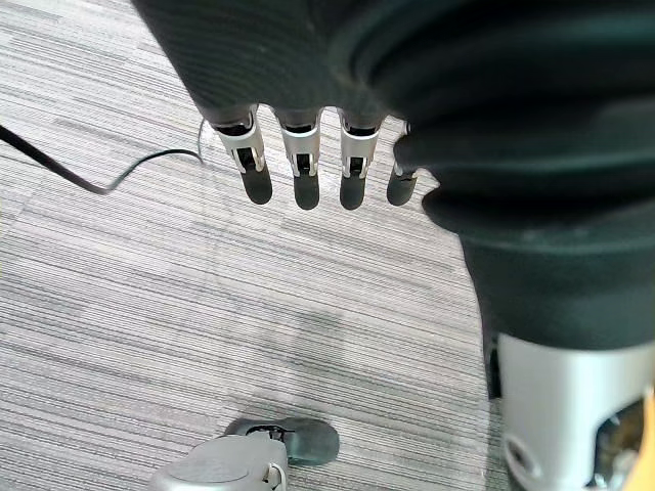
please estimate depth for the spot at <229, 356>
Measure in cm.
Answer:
52.8cm
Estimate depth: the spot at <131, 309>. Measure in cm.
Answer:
52.6cm
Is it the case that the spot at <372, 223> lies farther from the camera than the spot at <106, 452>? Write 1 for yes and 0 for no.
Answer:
1
